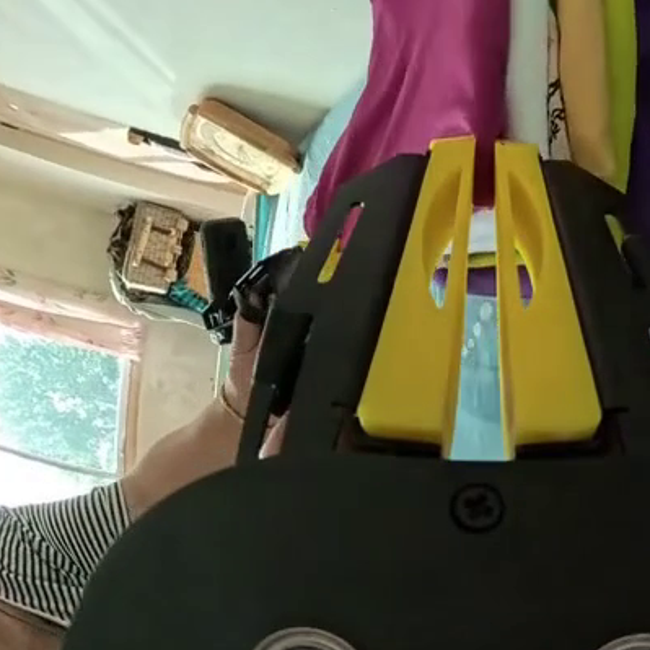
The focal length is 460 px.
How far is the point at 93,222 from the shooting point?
3.530 meters

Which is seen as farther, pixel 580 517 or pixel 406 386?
pixel 406 386

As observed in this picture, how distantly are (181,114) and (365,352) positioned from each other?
153.3 cm

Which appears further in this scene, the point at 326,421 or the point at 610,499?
the point at 326,421

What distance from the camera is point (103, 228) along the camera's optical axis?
11.686 ft

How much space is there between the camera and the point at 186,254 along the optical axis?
3.094 meters

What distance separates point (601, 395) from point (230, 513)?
55 mm

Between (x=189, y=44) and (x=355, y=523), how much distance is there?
3.615 feet

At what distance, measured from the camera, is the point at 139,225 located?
2.897m

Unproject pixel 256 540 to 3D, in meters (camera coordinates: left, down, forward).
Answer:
(0.010, 0.027, 0.058)

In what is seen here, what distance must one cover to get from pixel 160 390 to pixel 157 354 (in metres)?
0.292

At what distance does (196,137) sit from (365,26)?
33.64 inches

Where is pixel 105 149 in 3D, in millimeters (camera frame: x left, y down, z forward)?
(1246, -827, 2316)

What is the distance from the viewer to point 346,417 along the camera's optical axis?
0.073 m

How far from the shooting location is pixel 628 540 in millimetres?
46

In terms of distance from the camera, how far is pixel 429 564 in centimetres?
5.2

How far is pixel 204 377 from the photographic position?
3.937m

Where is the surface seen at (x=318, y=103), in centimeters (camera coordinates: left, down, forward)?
(3.7, -55.1, 109.3)

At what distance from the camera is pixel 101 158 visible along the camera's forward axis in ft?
8.224

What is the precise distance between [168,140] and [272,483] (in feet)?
6.081
